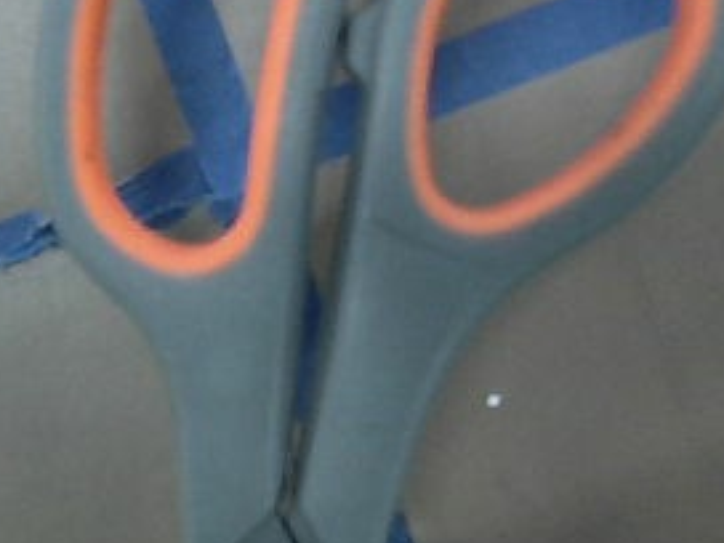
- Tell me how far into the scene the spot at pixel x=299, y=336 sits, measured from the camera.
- 0.153 meters
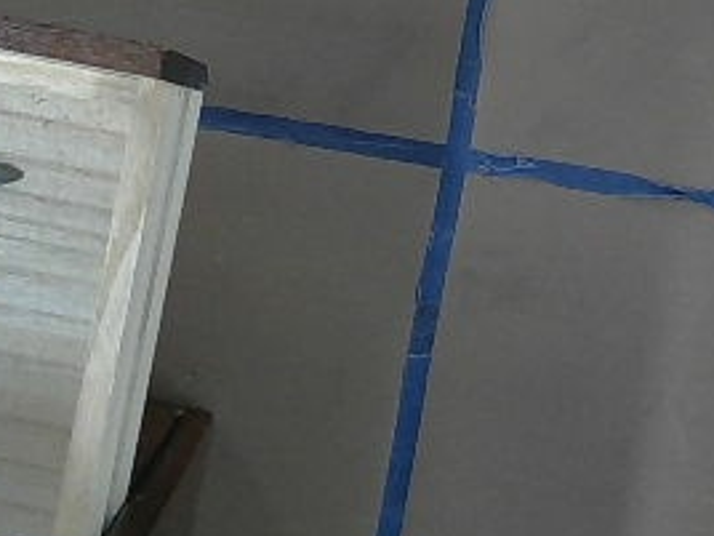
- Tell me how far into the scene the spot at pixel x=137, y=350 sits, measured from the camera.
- 0.380 meters
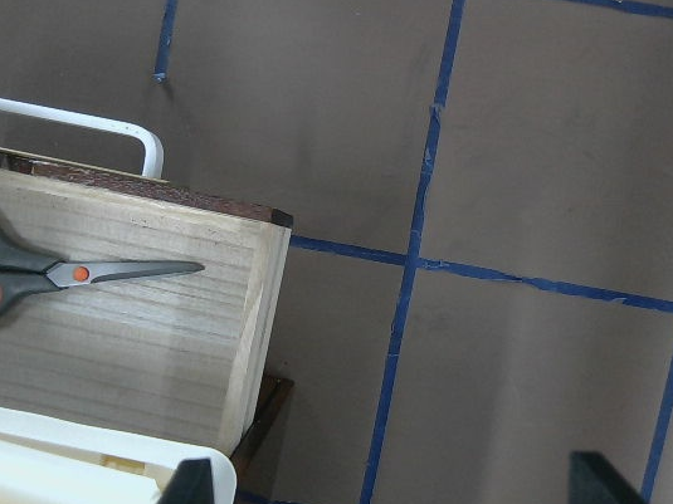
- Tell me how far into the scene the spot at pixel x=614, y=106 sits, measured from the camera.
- 0.484 meters
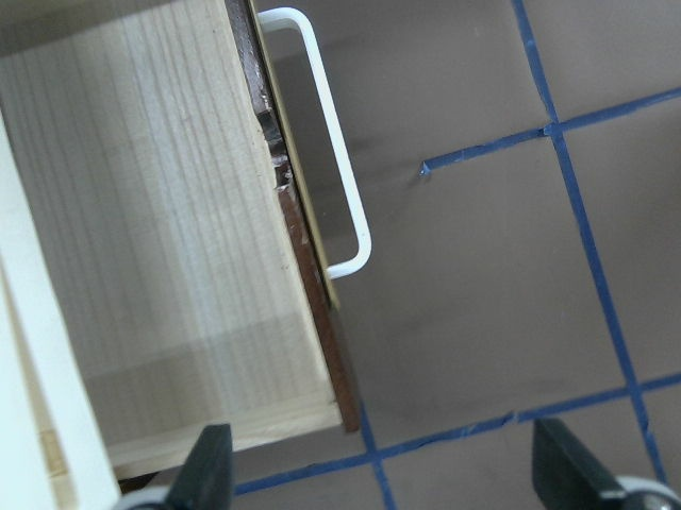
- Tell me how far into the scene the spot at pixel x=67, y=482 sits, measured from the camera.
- 0.230 meters
